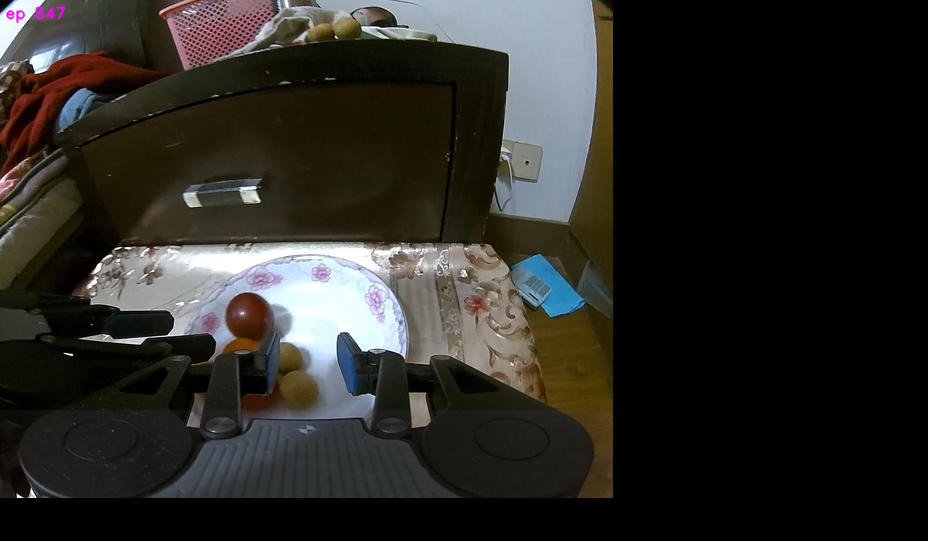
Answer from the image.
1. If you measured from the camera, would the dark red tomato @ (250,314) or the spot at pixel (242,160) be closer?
The dark red tomato @ (250,314)
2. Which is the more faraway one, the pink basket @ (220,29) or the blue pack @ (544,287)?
The blue pack
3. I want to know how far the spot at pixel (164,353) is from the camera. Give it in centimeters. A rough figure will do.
13 centimeters
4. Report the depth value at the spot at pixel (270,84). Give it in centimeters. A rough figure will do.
22 centimeters
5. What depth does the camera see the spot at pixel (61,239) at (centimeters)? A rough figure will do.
34 centimeters
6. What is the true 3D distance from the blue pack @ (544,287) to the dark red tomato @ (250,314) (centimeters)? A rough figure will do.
69 centimeters
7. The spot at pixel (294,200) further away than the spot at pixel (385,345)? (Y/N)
Y
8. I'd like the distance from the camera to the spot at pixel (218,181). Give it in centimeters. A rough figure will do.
29 centimeters
